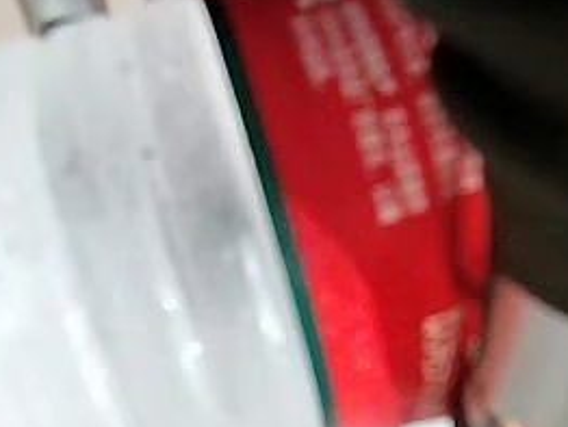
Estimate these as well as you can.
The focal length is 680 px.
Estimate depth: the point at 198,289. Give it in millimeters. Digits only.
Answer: 84
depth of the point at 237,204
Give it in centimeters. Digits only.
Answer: 8.6
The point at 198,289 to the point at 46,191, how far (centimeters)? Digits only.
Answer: 2.2
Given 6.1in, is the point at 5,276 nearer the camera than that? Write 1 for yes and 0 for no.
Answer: 1
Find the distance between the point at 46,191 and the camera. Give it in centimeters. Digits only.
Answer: 8.4
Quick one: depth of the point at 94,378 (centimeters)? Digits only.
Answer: 8.3
